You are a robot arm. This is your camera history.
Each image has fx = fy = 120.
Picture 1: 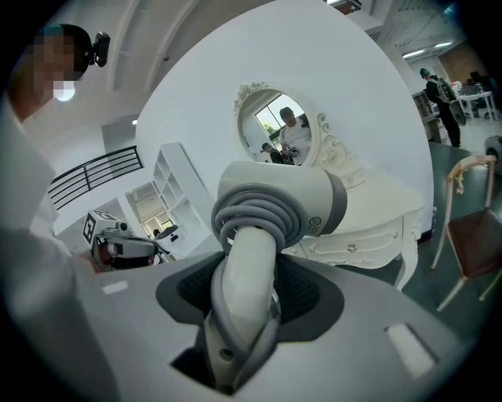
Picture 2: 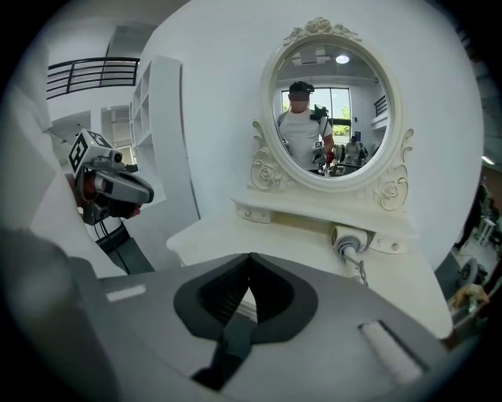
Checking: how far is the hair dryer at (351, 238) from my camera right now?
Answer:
Estimated at 282 mm.
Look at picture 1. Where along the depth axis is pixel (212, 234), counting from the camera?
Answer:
It's about 1278 mm away.
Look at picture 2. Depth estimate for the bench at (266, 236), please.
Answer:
The camera is 429 mm from the bench at (266, 236).
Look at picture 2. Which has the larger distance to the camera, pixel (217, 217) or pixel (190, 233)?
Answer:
That would be pixel (217, 217).
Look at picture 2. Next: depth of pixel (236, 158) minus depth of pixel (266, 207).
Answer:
Pixel (236, 158) is 214 mm farther back.
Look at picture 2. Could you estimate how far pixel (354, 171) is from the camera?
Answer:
366 mm, roughly.
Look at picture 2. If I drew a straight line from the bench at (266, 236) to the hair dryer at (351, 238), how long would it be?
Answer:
Around 281 mm, point to point.
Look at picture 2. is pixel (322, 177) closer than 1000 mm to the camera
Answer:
yes
